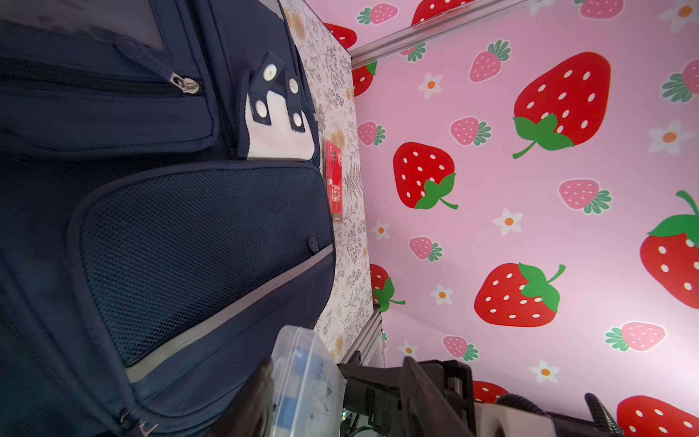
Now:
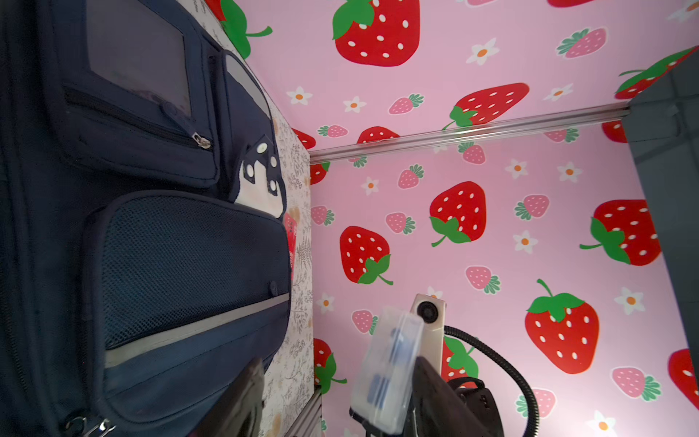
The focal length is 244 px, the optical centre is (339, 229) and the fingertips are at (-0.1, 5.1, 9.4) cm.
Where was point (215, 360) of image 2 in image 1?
[256, 336]
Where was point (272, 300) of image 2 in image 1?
[313, 258]
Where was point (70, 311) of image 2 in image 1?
[82, 331]
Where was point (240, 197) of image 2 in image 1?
[252, 150]
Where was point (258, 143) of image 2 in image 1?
[263, 67]
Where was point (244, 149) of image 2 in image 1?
[246, 80]
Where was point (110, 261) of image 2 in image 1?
[98, 278]
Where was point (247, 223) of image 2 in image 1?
[267, 180]
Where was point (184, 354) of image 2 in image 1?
[218, 341]
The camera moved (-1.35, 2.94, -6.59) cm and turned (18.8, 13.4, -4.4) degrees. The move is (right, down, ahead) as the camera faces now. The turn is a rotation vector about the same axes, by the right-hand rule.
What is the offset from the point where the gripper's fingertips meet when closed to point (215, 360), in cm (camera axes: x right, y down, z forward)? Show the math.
Same point in image 1: (256, 336)
Lens distortion: small
With the camera's turn undone = (256, 336) rotated by (-18.8, -13.4, 4.4) degrees = (136, 467)
Shift in y = 467 − 360 = 107 px
Pixels from centre = 467 − 229 = 238 px
Depth = (focal length × move down − pixels from centre × move ahead) ÷ shift = (244 × 2.94 − 238 × (-6.59)) ÷ 107 = (717.36 − (-1568.42)) ÷ 107 = 2285.78 ÷ 107 = 21.4 cm
Right of the camera ≈ -10.8 cm
Down from the camera ≈ 10.7 cm
From the fingertips = (right, down, depth) − fingertips = (-10.8, 10.7, 21.4) − (-0.1, 5.1, 9.4) = (-10.7, 5.6, 12.0) cm
Is that point where the fingertips would close? no
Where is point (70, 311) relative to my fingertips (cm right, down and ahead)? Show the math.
Same point in image 1: (82, 331)
Lens distortion: small
With the camera's turn undone = (82, 331) rotated by (-18.8, -13.4, 4.4) degrees = (-221, 486)
Shift in x = -221 − 70 = -291 px
Pixels from centre = -221 − 339 = -560 px
Depth = (focal length × move right − pixels from centre × move ahead) ÷ shift = (244 × (-1.35) − (-560) × (-6.59)) ÷ (-291) = (-329.4 − 3690.4) ÷ (-291) = -4019.8 ÷ (-291) = 13.8 cm
Right of the camera ≈ -15.3 cm
Down from the camera ≈ 4.3 cm
From the fingertips = (right, down, depth) − fingertips = (-15.3, 4.3, 13.8) − (-0.1, 5.1, 9.4) = (-15.2, -0.8, 4.4) cm
Is that point where the fingertips would close? no
